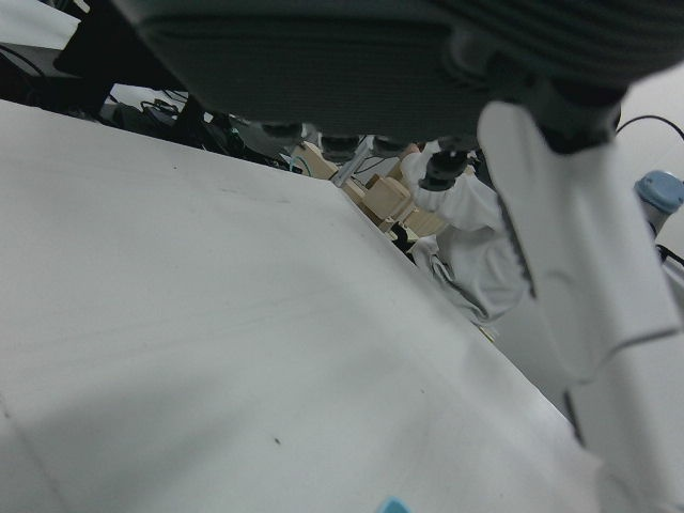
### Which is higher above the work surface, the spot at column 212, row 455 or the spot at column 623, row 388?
the spot at column 623, row 388

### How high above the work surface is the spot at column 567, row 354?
30.4 cm

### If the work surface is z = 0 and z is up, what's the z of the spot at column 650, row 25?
34.6 cm

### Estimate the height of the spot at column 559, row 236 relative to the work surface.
31.8 cm

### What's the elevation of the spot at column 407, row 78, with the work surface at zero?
32.1 cm

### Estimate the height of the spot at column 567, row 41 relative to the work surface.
33.8 cm

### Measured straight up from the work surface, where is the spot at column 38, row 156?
0.0 cm

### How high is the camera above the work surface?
31.7 cm

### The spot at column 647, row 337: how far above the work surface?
31.5 cm

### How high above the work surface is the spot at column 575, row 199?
32.4 cm

